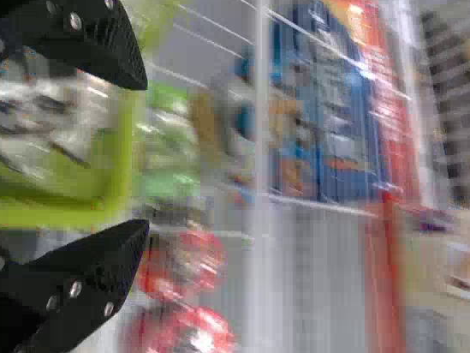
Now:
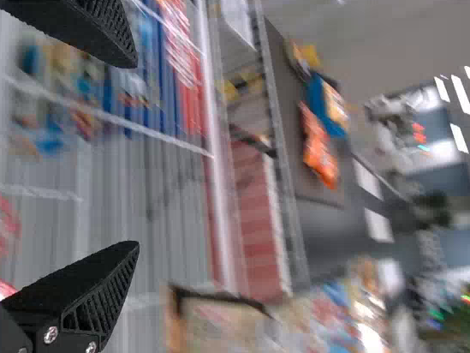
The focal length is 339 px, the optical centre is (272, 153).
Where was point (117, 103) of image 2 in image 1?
[325, 168]
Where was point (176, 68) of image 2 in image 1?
[382, 121]
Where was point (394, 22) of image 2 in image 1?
out of view
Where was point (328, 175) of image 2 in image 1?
out of view
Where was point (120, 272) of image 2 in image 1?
on the gripper
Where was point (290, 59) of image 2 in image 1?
[468, 62]
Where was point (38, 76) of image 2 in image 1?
[251, 138]
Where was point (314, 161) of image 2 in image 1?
out of view
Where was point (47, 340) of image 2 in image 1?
on the gripper
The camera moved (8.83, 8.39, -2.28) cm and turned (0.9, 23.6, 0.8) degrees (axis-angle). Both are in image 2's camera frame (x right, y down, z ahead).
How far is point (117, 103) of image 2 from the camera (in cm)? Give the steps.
Same point in image 1: (325, 168)
Lens distortion: small
Corrected for the turn = (325, 168) rotated by (-0.9, -23.6, -0.8) degrees = (183, 174)
Parallax in y = 174 − 103 = 71 px
Pixels from centre = 174 − 153 = 21 px
Depth = (focal length × move down − pixels from centre × move ahead) / parallax = (339 × 8.39 − 21 × (-2.28)) / 71 = (2844.21 − (-47.88)) / 71 = 2892.09 / 71 = 40.7 cm
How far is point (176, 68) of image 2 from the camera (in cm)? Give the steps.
Same point in image 1: (382, 121)
Lens distortion: small
Corrected for the turn = (382, 121) rotated by (-0.9, -23.6, -0.8) degrees = (238, 127)
Parallax in x = 238 − 176 = 62 px
Pixels from centre = 238 − 272 = -34 px
Depth = (focal length × move right − pixels from centre × move ahead) / parallax = (339 × 8.83 − (-34) × (-2.28)) / 62 = (2993.37 − 77.52) / 62 = 2915.85 / 62 = 47.0 cm
